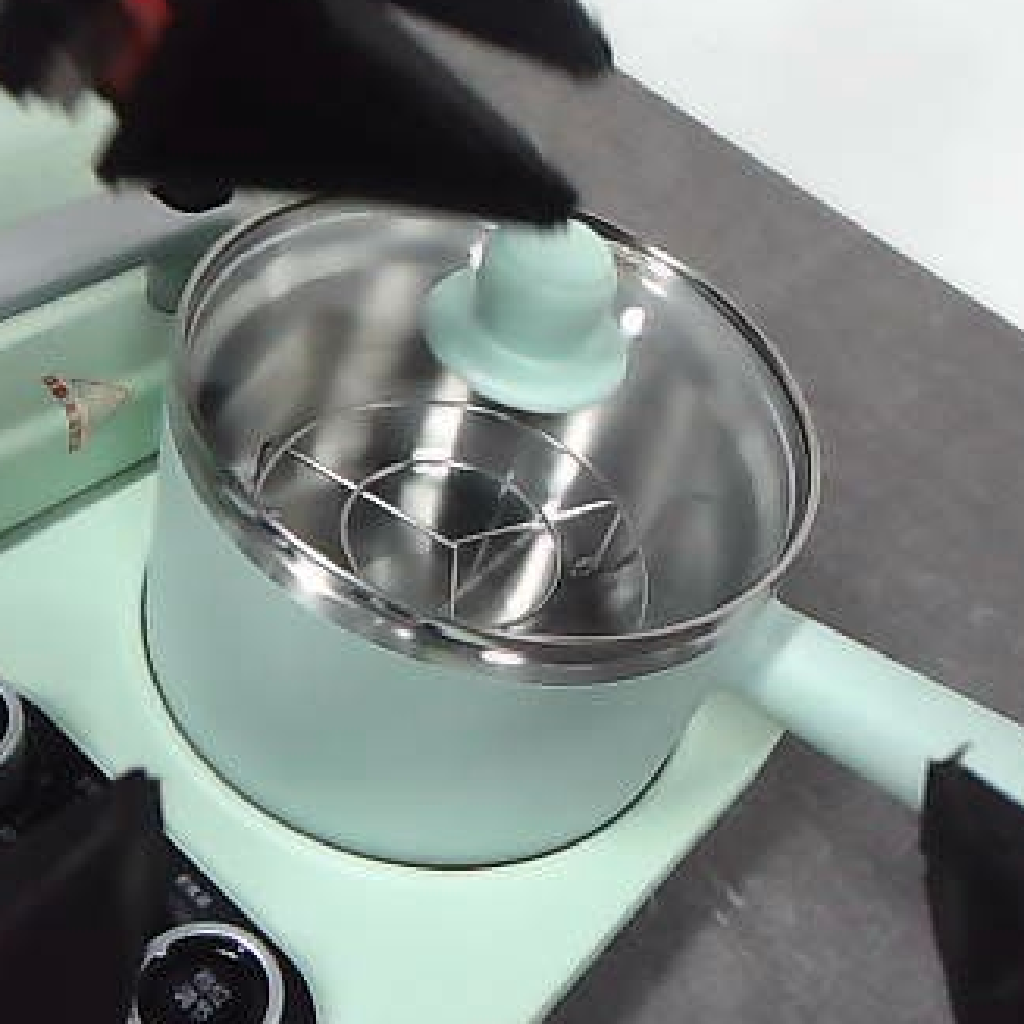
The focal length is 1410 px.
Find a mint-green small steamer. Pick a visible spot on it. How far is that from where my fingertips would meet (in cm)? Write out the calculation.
Where the fingertips would meet: pixel (553, 812), depth ≈ 12.3 cm
Mint-green small steamer: pixel (486, 480), depth ≈ 39.8 cm
Forward = object depth − fingertip depth = 39.8 − 12.3 = 27.5 cm
Right of the fingertips ≈ -1.7 cm
Down from the fingertips ≈ -2.8 cm
Distance = √(forward² + right² + down²) = √(27.5² + (-1.7)² + (-2.8)²) = 27.7 cm
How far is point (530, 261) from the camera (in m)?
0.303
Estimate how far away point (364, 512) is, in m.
0.388
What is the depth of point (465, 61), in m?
0.733
